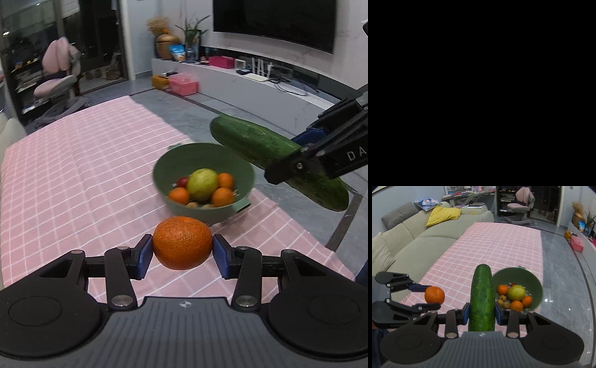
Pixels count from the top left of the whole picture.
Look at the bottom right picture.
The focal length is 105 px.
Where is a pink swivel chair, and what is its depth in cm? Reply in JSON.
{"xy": [520, 205], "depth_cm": 171.8}
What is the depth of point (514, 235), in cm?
75.9
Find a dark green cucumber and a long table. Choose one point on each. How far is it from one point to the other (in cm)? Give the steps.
Dark green cucumber: pixel (482, 298), depth: about 12.5 cm
Long table: pixel (498, 245), depth: about 67.6 cm
Difference in the image plane: about 28.0 cm
Depth difference = 67.6 - 12.5 = 55.1 cm
Straight-line distance = sqrt(difference in the image plane^2 + depth difference^2) = sqrt(28.0^2 + 55.1^2) = 61.8 cm
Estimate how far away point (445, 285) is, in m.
0.485
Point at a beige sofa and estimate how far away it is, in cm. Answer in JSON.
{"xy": [418, 242], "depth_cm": 87.6}
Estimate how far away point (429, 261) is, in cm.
63.5
